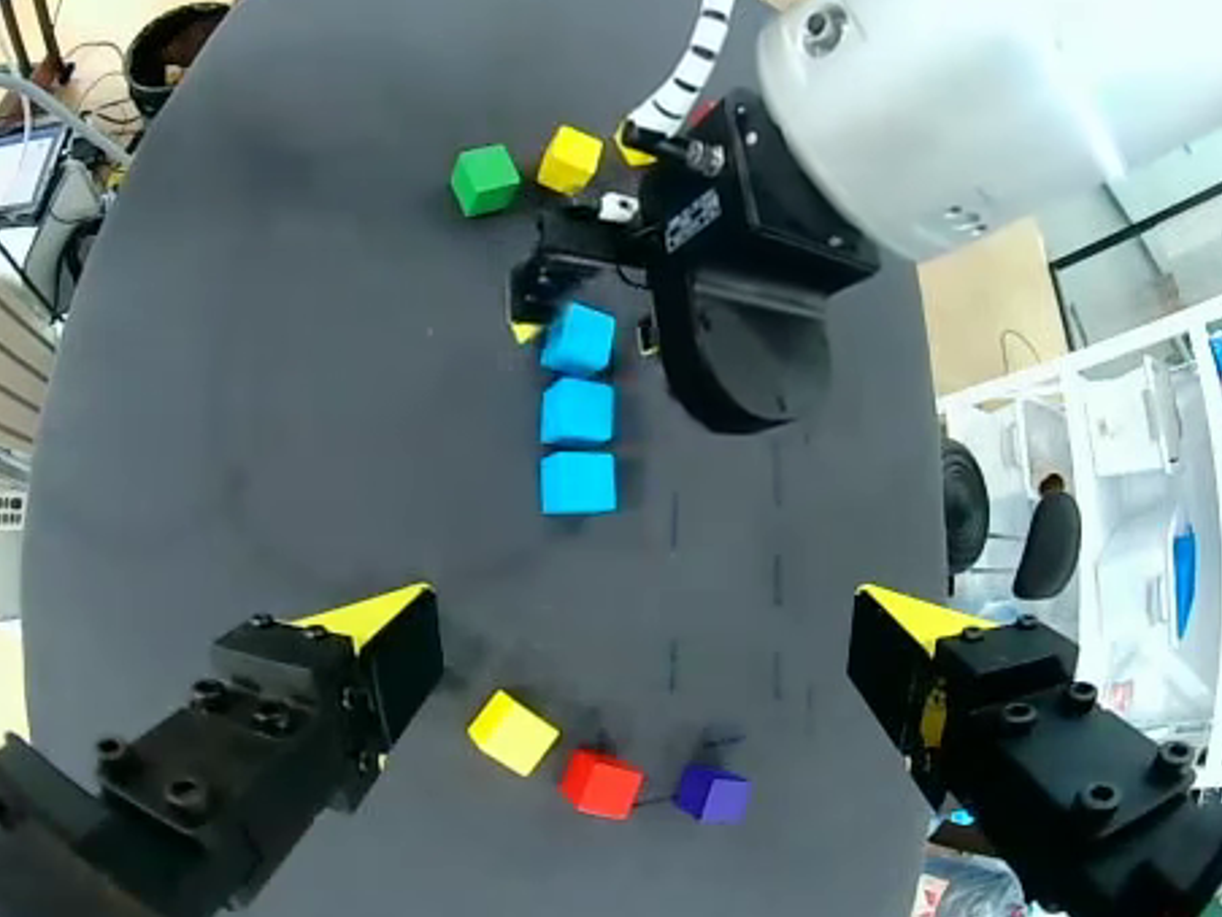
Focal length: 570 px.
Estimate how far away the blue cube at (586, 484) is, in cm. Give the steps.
True size ≈ 3.8 cm
Endpoints: (542, 484), (615, 484)
Apparent size = 615 - 542 = 73 px
Depth = focal length * true size / apparent size = 570 * 3.8 / 73 = 29.7 cm
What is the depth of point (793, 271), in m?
0.180
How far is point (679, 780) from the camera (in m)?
0.295
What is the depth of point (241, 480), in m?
0.225
